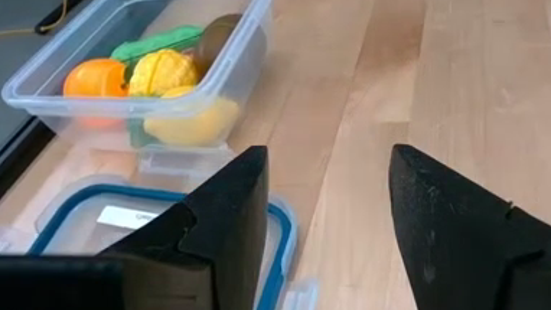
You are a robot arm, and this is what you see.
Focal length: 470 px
Given the gripper's current pointing direction, how far ahead of the fingertips is the blue-rimmed lid @ (113, 219)? (in mm) Just the number.
146
Gripper-to-blue-rimmed lid @ (113, 219) alignment offset, please. (in mm) Just the number. Positive means right and down.
(-120, 121)
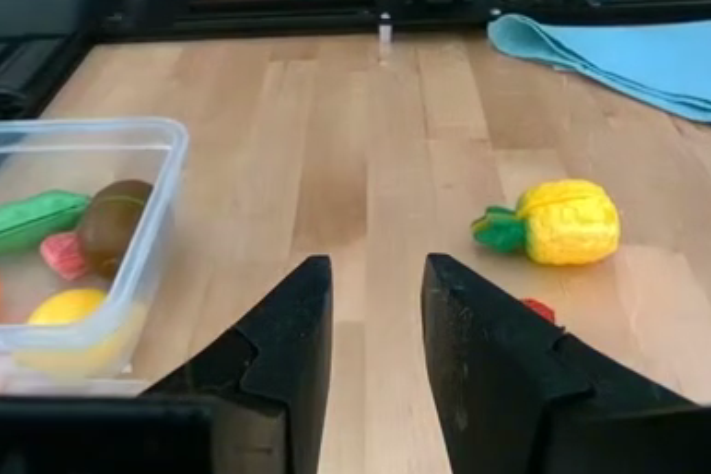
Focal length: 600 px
Given the gripper's current pointing direction, how far ahead of the fingertips is the yellow corn @ (564, 220)? (in mm) Just the number.
205
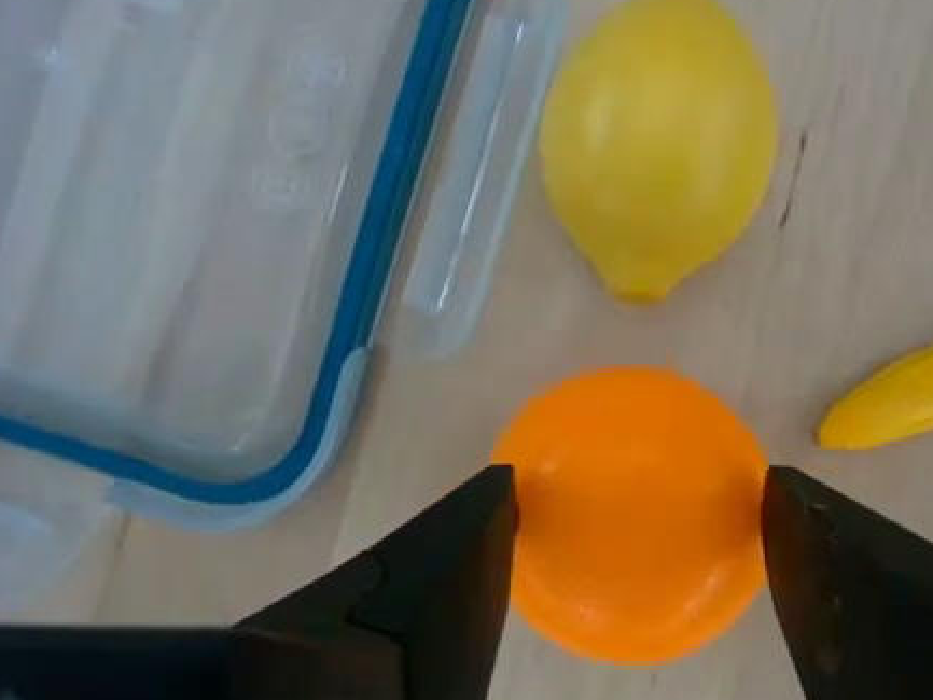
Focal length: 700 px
Given the gripper's current pointing direction, how far ahead of the fingertips is the lemon? (in mm) Just the number.
19
